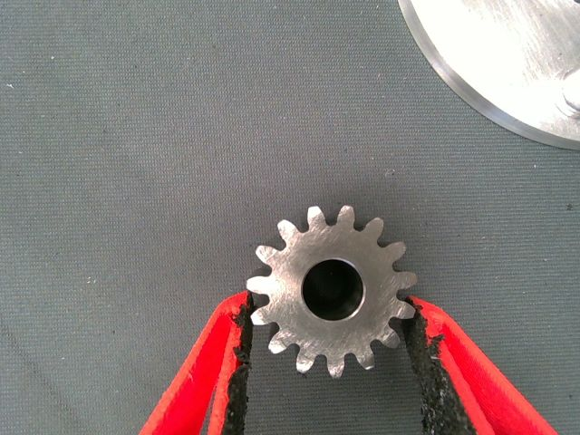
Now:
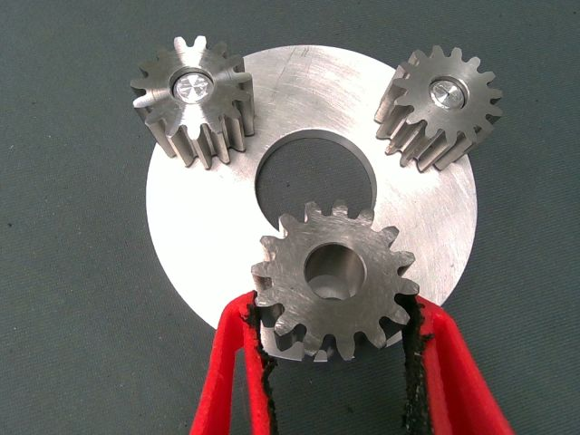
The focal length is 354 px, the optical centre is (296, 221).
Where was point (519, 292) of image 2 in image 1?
out of view
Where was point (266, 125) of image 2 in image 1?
out of view
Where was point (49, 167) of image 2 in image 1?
out of view
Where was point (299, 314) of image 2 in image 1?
moved
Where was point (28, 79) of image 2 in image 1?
out of view
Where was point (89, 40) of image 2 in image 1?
out of view
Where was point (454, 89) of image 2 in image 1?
out of view
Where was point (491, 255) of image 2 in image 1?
out of view
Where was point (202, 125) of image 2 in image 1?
out of view
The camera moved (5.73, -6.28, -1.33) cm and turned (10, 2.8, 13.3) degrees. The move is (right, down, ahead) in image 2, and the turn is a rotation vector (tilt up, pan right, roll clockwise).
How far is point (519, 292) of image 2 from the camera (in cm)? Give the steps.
In image 1: out of view, so can't triangulate
Estimated depth ≈ 15.9 cm
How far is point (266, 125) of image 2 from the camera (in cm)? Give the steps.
In image 1: out of view, so can't triangulate
Estimated depth ≈ 16.2 cm
